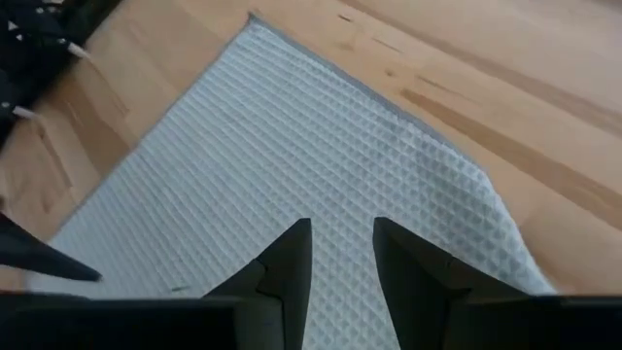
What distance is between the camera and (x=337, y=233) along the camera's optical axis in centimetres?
21.6

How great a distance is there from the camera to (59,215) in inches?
13.72

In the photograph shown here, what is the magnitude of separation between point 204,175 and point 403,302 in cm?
24.0

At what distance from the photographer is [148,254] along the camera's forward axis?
0.915 ft

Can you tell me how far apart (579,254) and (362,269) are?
11.5 centimetres

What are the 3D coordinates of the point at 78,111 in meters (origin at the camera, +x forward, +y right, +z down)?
(0.406, -0.306, -0.085)

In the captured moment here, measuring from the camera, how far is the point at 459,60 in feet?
0.73

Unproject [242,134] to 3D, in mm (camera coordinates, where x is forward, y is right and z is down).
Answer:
(282, -63, -37)

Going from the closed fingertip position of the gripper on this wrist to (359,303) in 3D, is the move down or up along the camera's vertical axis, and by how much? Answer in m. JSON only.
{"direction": "down", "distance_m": 0.061}

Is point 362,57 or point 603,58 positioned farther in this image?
point 362,57

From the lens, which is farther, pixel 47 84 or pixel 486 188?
pixel 47 84

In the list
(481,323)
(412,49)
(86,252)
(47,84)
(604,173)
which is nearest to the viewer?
(481,323)

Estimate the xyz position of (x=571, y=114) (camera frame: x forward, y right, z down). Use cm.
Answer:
(18.3, 15.3, -3.6)

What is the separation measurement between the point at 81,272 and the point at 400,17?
11.77 inches

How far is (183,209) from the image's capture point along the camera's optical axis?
280mm

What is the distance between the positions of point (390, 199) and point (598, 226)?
4.28 inches

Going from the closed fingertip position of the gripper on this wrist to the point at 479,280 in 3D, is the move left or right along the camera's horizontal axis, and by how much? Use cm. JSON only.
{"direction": "right", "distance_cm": 2.3}

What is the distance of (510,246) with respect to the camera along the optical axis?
17.4 cm

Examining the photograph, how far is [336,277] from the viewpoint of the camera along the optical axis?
207mm

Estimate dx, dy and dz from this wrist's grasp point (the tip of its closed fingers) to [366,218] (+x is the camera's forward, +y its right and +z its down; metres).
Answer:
(0.103, 0.026, 0.010)

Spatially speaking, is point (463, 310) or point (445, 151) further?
point (445, 151)

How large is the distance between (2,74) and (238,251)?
0.42m

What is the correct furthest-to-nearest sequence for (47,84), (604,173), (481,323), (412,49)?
(47,84) > (412,49) > (604,173) > (481,323)

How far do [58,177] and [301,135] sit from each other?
321mm

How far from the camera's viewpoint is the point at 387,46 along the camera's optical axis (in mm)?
251

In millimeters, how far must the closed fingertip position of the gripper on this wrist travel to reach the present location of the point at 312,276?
116

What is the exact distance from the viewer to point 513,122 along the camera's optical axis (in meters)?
0.20
